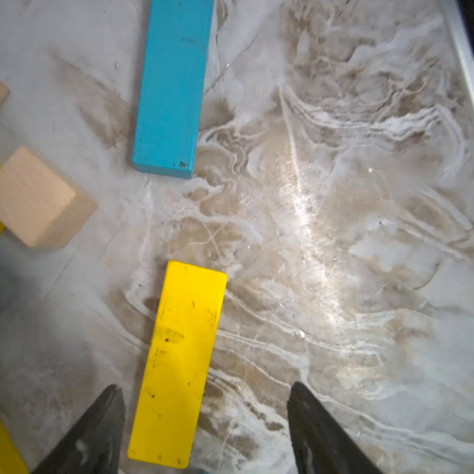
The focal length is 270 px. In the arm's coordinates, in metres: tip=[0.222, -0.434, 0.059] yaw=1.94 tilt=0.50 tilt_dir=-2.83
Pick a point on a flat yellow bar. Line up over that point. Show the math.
Flat yellow bar: at (185, 349)
Spot straight below the gripper: (205, 364)
Error right in the image: about -0.009 m
Error up in the image: about 0.005 m
Image right, in the arm's axes = (cos(yaw), sin(yaw)) = (cos(1.94), sin(1.94)) = (-0.361, 0.933)
Image up, in the arm's axes = (-sin(yaw), cos(yaw)) = (-0.933, -0.361)
Move = error right * image right + error up * image up = -0.009 * (-0.361, 0.933) + 0.005 * (-0.933, -0.361) = (-0.001, -0.010) m
Target = tip + move = (0.222, -0.434) + (-0.001, -0.010) = (0.221, -0.444) m
Distance to move = sqrt((-0.001)^2 + (-0.010)^2) = 0.010 m
Lined up before the move (within 0.02 m)? 0.010 < 0.02, so yes
